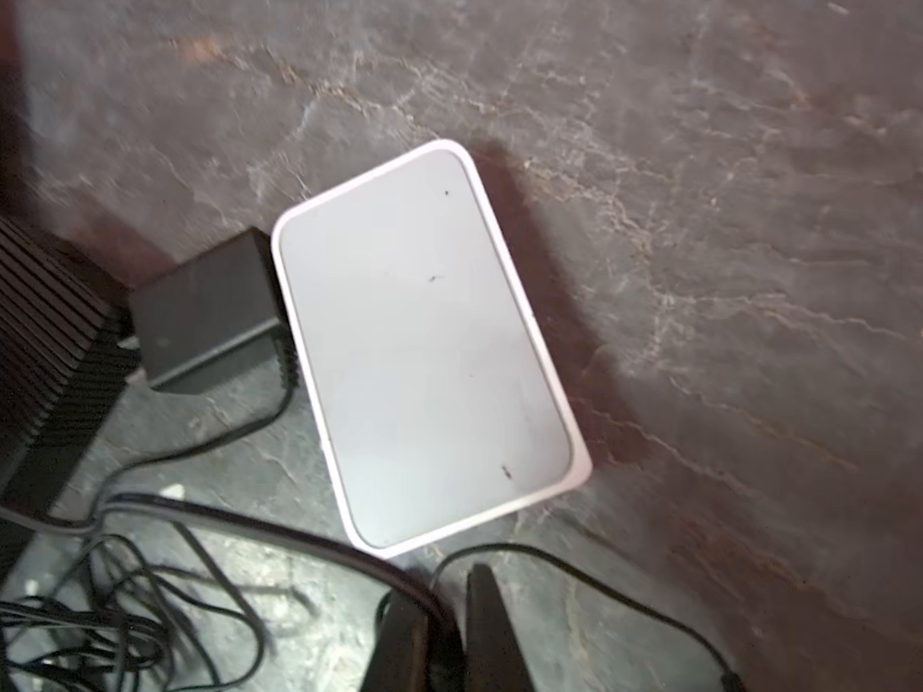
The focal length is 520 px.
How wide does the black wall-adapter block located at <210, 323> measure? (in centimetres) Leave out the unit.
5.0
